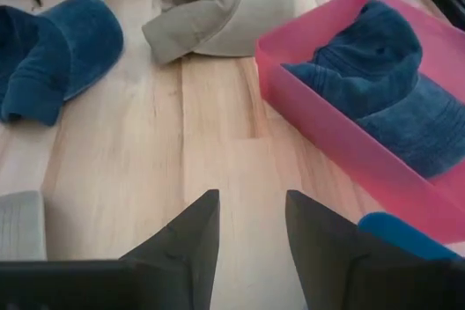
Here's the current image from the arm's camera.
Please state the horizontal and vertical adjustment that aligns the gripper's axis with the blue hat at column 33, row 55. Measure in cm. left 21.8 centimetres and up 4.8 centimetres
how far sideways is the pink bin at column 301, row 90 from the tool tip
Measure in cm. right 5.4 centimetres
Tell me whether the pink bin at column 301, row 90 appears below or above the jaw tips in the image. above
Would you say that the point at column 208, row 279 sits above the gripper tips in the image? no
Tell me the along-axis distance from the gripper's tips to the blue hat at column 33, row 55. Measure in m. 0.219 metres
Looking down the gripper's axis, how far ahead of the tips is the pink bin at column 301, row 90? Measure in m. 0.164 metres
